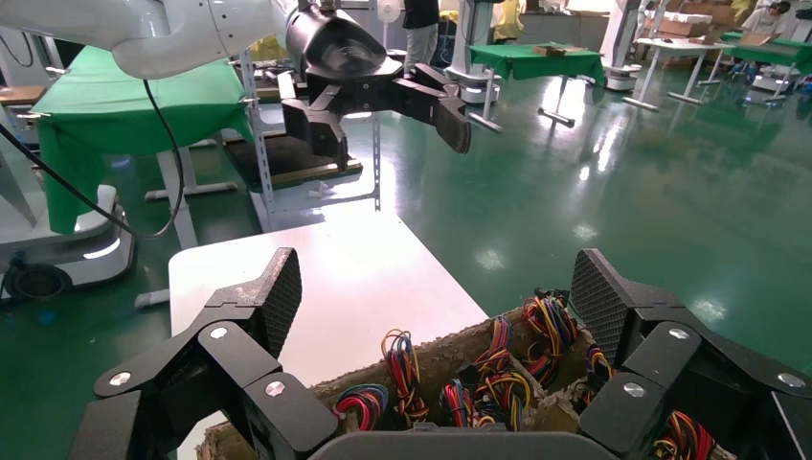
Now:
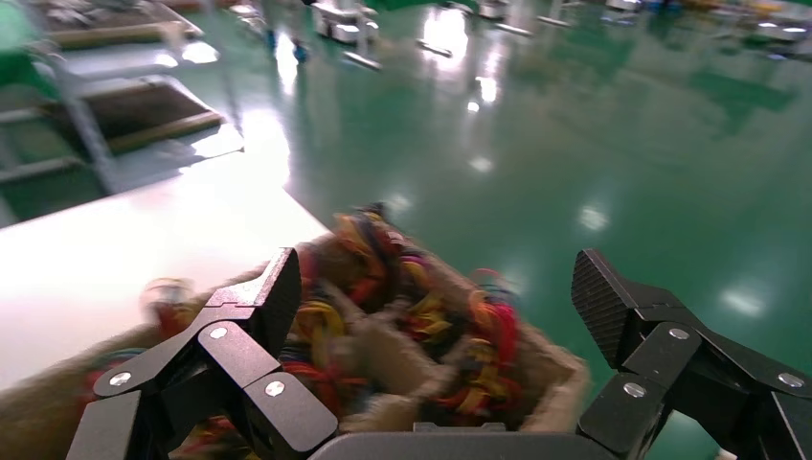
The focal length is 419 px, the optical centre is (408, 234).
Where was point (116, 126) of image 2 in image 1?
[277, 164]
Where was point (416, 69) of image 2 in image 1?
[534, 135]
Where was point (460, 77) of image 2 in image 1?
[575, 145]
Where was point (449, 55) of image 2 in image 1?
[570, 123]
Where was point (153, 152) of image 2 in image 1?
[305, 190]
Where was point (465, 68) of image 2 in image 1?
[582, 137]
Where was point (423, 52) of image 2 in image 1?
[544, 119]
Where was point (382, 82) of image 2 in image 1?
[501, 145]
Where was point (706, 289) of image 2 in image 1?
out of view
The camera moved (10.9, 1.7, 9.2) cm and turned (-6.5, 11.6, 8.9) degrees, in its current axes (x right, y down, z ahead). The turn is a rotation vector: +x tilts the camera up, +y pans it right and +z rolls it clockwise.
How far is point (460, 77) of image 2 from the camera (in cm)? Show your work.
In image 1: (575, 145)
Lens distortion: small
Corrected for the turn = (575, 145) rotated by (6.5, -11.6, -8.9) degrees = (468, 82)
Disparity in x = 468 - 460 = 8 px, too small to triangulate
Depth by eye ~ 348.7 cm
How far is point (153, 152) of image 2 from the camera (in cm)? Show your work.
In image 1: (305, 190)
Lens distortion: small
Corrected for the turn = (305, 190) rotated by (6.5, -11.6, -8.9) degrees = (196, 161)
Disparity in x = 196 - 153 = 43 px
Pixels from centre = 196 - 408 = -212 px
Depth = (focal length * move right - pixels from centre * move ahead) / disparity = (419 * 10.9 - (-212) * 9.2) / 43 = (4567.1 - (-1950.4)) / 43 = 6517.5 / 43 = 151.6 cm
